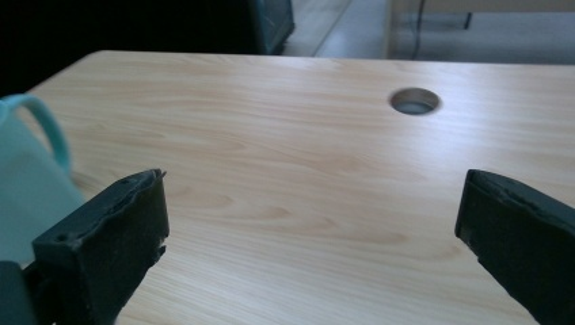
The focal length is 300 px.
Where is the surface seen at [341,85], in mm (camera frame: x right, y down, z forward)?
(62, -88, 335)

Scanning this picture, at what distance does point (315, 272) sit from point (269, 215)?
5.7 centimetres

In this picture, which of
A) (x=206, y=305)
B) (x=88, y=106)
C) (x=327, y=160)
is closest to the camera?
(x=206, y=305)

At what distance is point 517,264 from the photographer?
6.7cm

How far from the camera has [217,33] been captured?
1.284 m

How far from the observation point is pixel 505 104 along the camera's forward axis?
10.88 inches

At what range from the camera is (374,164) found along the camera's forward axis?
0.247 meters

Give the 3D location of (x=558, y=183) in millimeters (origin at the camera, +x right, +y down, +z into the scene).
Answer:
(196, 15, 211)

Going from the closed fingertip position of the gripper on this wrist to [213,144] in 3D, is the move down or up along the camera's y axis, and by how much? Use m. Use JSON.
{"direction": "up", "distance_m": 0.027}

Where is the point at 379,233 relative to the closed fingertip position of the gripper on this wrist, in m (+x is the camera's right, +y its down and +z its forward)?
(0.055, 0.040, 0.090)

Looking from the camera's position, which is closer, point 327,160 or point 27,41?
point 327,160

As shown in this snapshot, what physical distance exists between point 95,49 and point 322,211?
4.190 feet

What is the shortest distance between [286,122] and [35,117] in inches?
8.64

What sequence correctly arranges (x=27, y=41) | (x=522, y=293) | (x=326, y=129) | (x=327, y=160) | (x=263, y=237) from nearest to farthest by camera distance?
(x=522, y=293), (x=263, y=237), (x=327, y=160), (x=326, y=129), (x=27, y=41)

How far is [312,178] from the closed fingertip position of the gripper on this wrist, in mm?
134

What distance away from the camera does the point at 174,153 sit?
294 mm

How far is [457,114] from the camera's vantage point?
0.906 ft

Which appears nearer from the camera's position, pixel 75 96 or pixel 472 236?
pixel 472 236

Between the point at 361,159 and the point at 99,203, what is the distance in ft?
0.707

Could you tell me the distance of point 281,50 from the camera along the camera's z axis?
70.52 inches

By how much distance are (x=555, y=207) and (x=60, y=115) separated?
48.3 centimetres

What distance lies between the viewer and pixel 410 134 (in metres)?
0.266

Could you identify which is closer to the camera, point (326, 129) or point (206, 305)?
point (206, 305)

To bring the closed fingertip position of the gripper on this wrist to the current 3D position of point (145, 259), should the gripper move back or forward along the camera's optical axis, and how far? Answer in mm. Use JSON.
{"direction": "back", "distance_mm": 37}

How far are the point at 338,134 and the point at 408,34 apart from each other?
178.5cm

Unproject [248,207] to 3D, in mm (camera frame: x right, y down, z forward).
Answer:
(-30, 35, 233)

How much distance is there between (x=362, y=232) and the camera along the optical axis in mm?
205
